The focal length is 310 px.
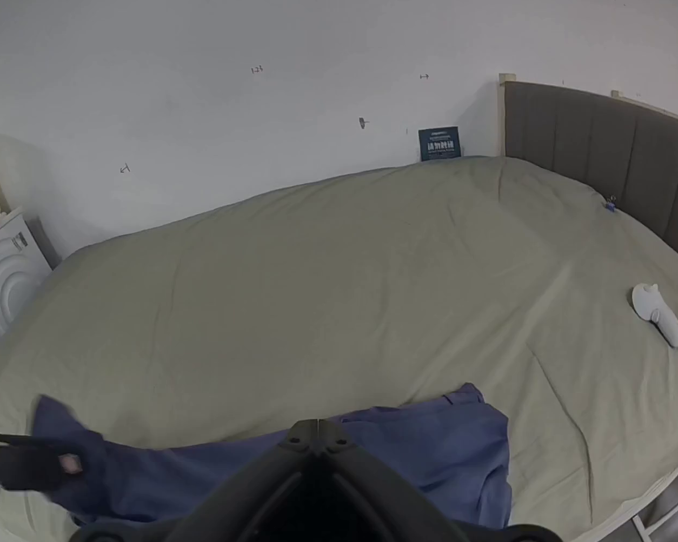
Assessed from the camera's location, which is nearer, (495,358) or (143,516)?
(143,516)

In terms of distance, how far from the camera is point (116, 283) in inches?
28.80

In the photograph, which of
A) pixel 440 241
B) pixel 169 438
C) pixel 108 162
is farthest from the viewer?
pixel 108 162

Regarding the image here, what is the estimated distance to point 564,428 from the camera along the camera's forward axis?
0.876 ft

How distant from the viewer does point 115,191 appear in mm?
1085

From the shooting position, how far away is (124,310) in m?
0.61

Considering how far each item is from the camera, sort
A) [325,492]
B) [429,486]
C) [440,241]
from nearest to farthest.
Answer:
[325,492] → [429,486] → [440,241]

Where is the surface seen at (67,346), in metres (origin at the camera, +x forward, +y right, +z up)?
(0.531, -0.651, -0.171)

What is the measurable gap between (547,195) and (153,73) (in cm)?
138.1

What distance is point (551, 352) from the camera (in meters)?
0.36

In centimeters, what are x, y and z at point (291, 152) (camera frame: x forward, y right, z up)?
(112.8, -17.8, 46.0)

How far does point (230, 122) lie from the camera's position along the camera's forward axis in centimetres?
103.1

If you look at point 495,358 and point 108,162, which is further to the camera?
point 108,162

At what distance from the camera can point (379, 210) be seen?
0.79 m

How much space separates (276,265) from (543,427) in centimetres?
56.1

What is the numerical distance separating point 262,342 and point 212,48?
106.1cm

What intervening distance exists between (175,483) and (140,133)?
1.23 m

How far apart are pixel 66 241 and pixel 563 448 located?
1.91m

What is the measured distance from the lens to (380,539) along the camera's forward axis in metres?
0.05

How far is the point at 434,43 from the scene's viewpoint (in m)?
0.95

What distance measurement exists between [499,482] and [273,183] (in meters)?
1.19

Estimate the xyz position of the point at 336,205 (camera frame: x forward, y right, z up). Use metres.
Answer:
(0.875, -0.006, 0.189)

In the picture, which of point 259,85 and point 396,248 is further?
point 259,85
